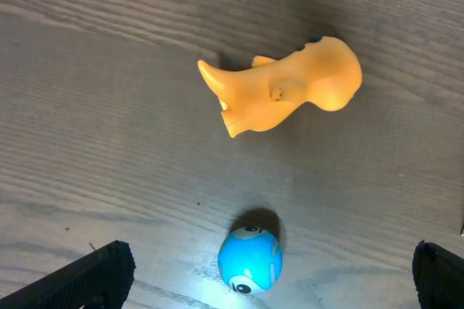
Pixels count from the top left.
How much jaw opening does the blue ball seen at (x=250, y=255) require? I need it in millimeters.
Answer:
Around 56 millimetres, I'd say.
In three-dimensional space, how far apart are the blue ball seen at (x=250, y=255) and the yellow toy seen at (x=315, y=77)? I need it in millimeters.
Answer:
approx 163 millimetres
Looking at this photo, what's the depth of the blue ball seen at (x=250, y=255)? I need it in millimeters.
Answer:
The blue ball seen at (x=250, y=255) sits about 252 millimetres away.
